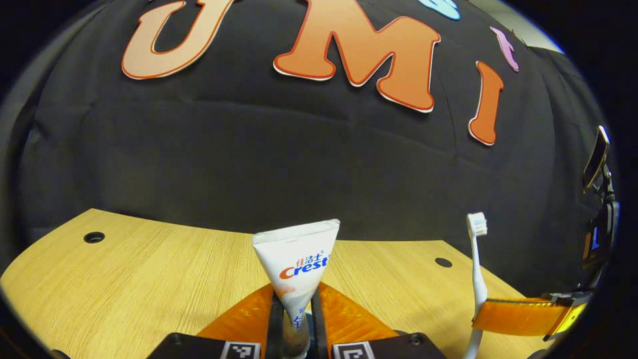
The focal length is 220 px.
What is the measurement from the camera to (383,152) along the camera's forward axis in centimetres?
49.2

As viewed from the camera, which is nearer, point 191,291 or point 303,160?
point 191,291

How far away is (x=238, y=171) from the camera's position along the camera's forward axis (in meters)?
0.43

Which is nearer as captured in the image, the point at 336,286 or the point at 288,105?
the point at 336,286

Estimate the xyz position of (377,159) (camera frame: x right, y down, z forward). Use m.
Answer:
(0.138, -0.056, 0.494)

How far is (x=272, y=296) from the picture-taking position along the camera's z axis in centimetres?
11.0

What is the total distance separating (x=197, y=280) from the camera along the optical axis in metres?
0.26

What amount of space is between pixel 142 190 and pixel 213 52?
0.41m

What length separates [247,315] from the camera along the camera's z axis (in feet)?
0.28

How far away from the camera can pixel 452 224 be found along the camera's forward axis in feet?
2.01

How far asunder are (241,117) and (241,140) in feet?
0.19

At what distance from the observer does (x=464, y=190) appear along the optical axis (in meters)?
0.59

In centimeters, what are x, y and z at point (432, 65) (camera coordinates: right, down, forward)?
(31.8, -36.1, 45.2)

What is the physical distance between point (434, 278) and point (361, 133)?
41.4 centimetres

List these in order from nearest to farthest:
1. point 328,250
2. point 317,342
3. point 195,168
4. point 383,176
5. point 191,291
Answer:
point 317,342 → point 328,250 → point 191,291 → point 195,168 → point 383,176

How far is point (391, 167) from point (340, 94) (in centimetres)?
23.0

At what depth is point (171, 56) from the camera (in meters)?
0.33

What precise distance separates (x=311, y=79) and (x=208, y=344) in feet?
1.59

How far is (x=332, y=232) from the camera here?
9.7cm

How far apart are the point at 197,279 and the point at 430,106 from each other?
662 mm

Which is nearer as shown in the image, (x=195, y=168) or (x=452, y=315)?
(x=452, y=315)

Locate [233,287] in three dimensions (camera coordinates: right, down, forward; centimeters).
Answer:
(-13.0, 18.9, 27.3)

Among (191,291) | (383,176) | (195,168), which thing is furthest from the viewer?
(383,176)
